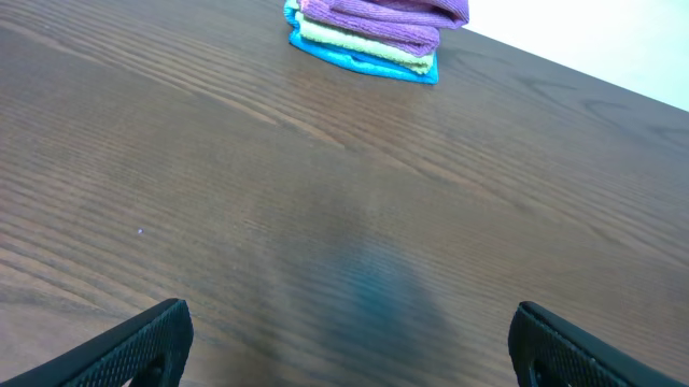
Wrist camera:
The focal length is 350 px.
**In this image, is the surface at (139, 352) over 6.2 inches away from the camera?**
No

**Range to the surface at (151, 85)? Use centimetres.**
29.7 centimetres

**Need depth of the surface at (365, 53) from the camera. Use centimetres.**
37.4 centimetres

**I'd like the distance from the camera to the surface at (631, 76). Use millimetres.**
544 millimetres

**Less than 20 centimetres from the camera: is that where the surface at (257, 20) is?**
No

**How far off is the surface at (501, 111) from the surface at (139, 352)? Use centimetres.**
42.6 centimetres

